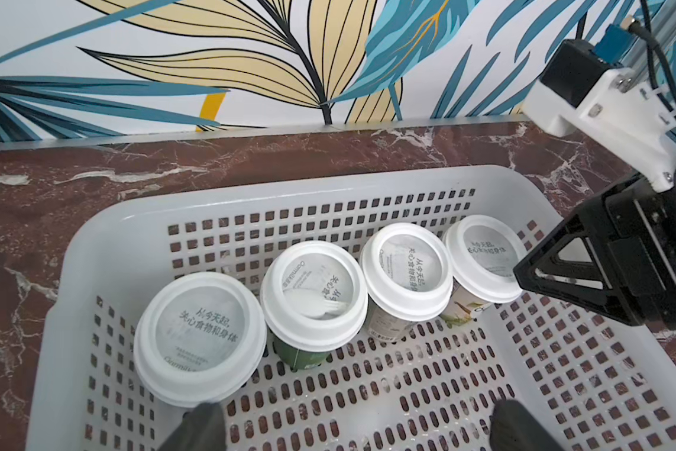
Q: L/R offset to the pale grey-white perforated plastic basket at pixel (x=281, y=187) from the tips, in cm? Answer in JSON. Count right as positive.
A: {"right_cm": -5.3}
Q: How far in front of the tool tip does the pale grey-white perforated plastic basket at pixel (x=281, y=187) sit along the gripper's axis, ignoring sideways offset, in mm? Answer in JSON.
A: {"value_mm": 192}
